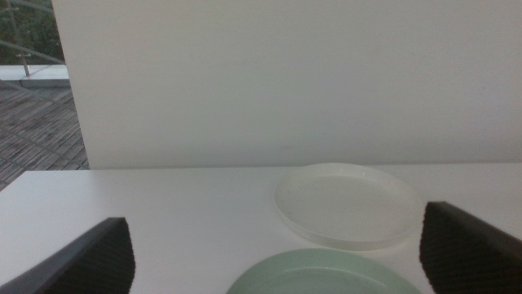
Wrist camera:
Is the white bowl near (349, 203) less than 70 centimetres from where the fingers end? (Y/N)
Y
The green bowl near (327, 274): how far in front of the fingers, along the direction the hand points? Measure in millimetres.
194 millimetres
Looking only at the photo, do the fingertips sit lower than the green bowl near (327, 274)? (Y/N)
N
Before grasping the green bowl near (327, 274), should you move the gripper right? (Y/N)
Y
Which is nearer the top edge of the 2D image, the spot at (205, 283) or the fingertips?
the fingertips
